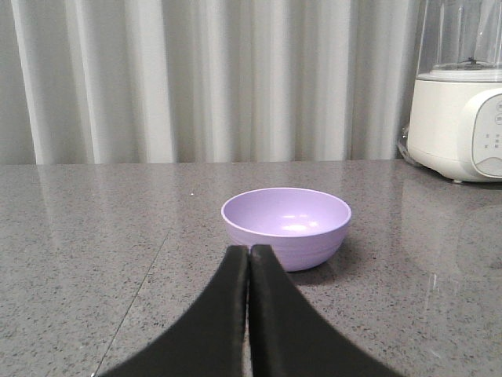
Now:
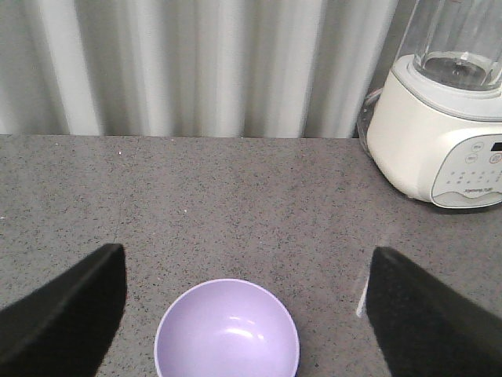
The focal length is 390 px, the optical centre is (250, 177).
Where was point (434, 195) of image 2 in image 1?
[477, 163]
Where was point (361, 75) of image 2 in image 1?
[393, 100]
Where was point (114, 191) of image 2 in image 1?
[184, 184]
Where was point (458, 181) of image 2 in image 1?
[495, 144]
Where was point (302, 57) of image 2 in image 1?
[339, 85]
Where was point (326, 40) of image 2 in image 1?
[358, 75]
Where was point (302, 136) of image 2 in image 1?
[347, 159]
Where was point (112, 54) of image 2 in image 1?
[189, 95]
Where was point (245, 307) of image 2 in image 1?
[300, 209]
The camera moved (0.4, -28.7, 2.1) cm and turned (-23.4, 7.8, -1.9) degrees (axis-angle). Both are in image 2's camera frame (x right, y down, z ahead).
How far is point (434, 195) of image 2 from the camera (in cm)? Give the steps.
Match in image 1: (477, 163)
Lens distortion: small
With the camera's turn undone = (477, 163) rotated by (23.4, -7.8, 1.9) degrees = (431, 6)
Disparity in y = 6 - 195 = -189 px
Pixels from centre = 6 - 177 = -171 px
Depth = (focal length * move down - pixels from centre * move ahead) / disparity = (390 * (-28.7) - (-171) * 2.1) / (-189) = (-11193 - (-359.1)) / (-189) = -10833.9 / (-189) = 57.3 cm
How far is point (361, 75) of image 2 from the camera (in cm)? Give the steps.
Match in image 1: (393, 100)
Lens distortion: small
With the camera's turn undone = (393, 100) rotated by (23.4, -7.8, 1.9) degrees = (360, -78)
Disparity in y = -78 - 75 = -153 px
Pixels from centre = -78 - 177 = -255 px
Depth = (focal length * move down - pixels from centre * move ahead) / disparity = (390 * (-28.7) - (-255) * 2.1) / (-153) = (-11193 - (-535.5)) / (-153) = -10657.5 / (-153) = 69.7 cm
